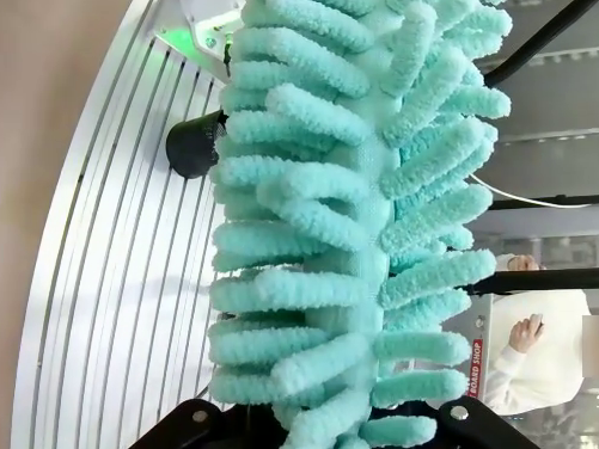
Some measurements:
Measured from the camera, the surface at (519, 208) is 2.2 m away.
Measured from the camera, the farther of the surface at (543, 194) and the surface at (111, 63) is the surface at (543, 194).
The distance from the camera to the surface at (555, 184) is 2.1 m.
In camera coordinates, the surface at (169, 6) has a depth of 0.5 m.
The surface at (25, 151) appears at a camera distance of 0.3 m.
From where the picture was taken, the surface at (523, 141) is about 2.2 m away.
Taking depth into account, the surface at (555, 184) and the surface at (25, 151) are 2.4 m apart.
